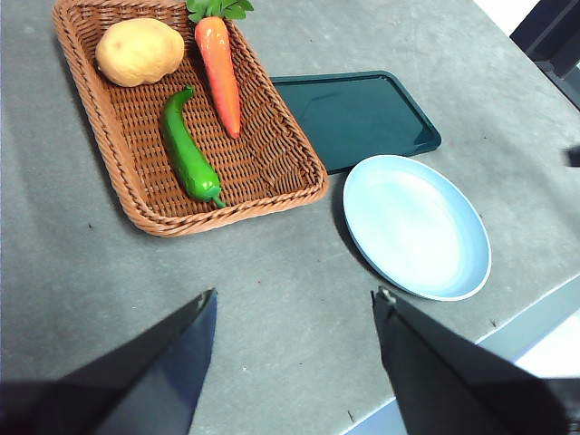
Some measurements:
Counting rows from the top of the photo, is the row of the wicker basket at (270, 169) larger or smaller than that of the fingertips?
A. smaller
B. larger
A
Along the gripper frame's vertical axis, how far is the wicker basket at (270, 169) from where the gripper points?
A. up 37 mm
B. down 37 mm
B
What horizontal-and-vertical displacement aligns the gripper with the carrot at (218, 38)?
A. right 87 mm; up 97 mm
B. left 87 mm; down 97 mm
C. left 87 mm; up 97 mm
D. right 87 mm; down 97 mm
C
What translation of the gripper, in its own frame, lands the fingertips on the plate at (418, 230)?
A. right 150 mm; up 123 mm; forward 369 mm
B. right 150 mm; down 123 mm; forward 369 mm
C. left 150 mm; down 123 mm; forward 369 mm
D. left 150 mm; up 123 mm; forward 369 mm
B
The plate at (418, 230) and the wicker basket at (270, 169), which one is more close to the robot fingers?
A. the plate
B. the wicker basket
B
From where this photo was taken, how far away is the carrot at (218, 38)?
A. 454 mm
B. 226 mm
A
